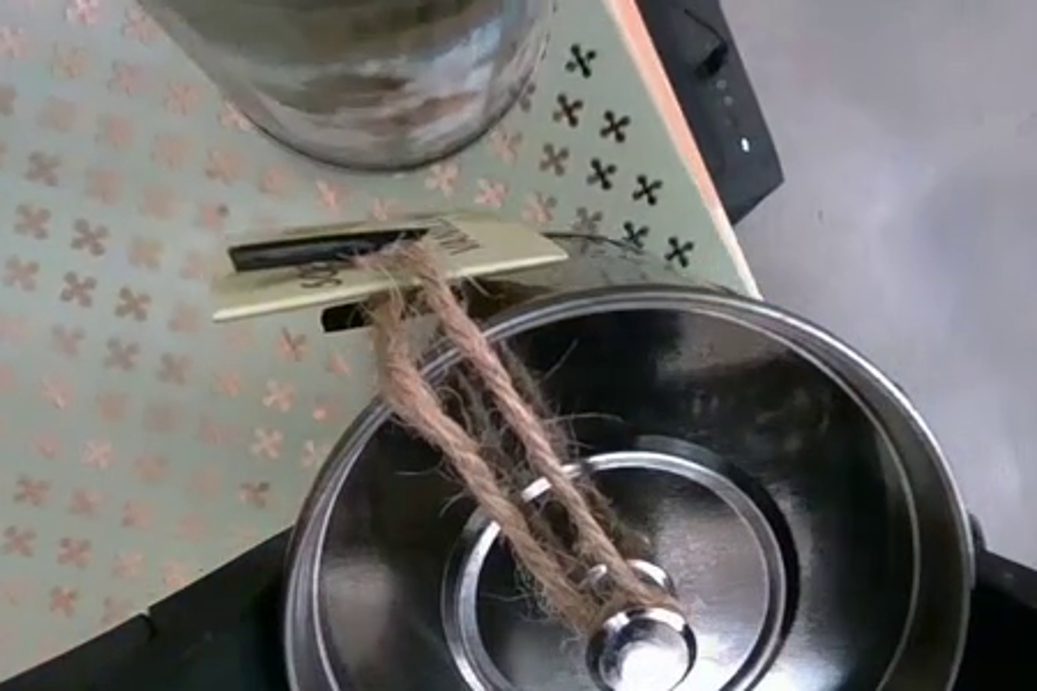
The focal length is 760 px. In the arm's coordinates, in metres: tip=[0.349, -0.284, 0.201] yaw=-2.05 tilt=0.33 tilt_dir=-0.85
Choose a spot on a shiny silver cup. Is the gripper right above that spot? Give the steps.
Shiny silver cup: pixel (646, 666)
Spot straight below the gripper: (604, 541)
Gap right in the image ≈ -0.003 m
Gap up in the image ≈ -0.006 m
Image right, in the arm's axes = (cos(yaw), sin(yaw)) = (cos(-2.05), sin(-2.05)) = (-0.461, -0.887)
Image up, in the arm's axes = (-sin(yaw), cos(yaw)) = (0.887, -0.461)
Move = gap right * image right + gap up * image up = -0.003 * (-0.461, -0.887) + (-0.006) * (0.887, -0.461) = (-0.004, 0.005) m
Goal = tip + move = (0.349, -0.284) + (-0.004, 0.005) = (0.345, -0.279) m
Length of the move = sqrt((-0.004)^2 + 0.005^2) = 0.006 m
Lined up (within 0.02 m)? 0.006 < 0.02, so yes
